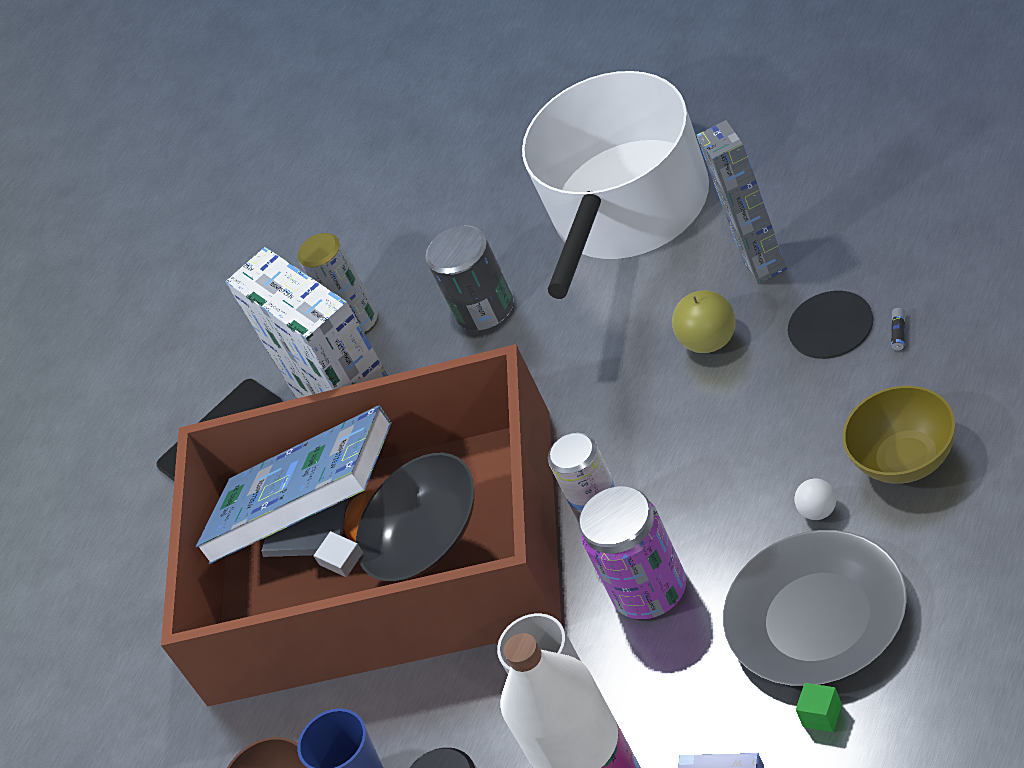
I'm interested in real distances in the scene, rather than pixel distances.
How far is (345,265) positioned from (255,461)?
0.848ft

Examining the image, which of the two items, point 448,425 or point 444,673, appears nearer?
point 444,673

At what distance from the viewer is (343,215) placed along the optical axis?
2990 millimetres

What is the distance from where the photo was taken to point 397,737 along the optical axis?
244.0 centimetres

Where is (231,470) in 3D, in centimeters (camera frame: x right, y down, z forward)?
(-32.1, 9.9, 270.2)

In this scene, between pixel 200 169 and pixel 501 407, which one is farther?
pixel 200 169

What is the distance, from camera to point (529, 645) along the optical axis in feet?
6.776

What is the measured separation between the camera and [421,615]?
243.7 cm

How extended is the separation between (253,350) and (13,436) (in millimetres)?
321

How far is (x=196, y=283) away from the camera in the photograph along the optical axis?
9.830 feet

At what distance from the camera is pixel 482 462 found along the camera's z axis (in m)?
2.642

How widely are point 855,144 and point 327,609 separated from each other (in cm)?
86.0

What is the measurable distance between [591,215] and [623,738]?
714 mm

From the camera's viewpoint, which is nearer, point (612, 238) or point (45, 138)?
point (612, 238)

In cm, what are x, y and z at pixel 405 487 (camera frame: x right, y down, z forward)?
(-11.5, 11.2, 255.0)

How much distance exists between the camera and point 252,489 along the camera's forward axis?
260.5cm

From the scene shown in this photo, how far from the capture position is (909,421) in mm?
2476

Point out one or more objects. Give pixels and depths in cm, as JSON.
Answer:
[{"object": "can", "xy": [337, 275], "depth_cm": 276.4}, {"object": "pot", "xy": [610, 152], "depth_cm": 290.0}]
